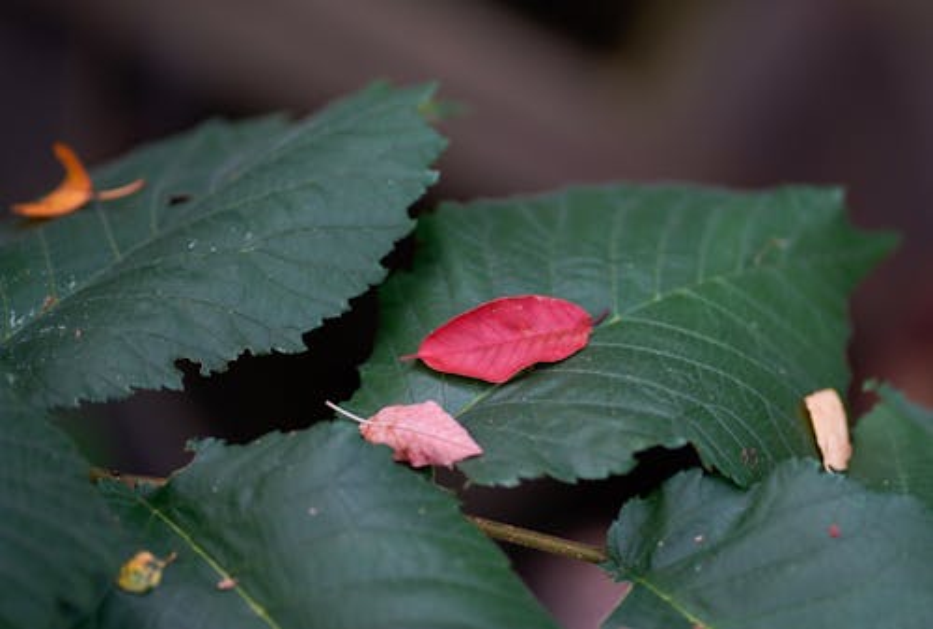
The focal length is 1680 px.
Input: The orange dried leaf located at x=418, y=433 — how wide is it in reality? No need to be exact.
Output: Approximately 11 millimetres.
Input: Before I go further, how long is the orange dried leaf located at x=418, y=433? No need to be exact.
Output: Approximately 28 millimetres.
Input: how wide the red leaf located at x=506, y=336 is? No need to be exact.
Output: Approximately 14 millimetres.
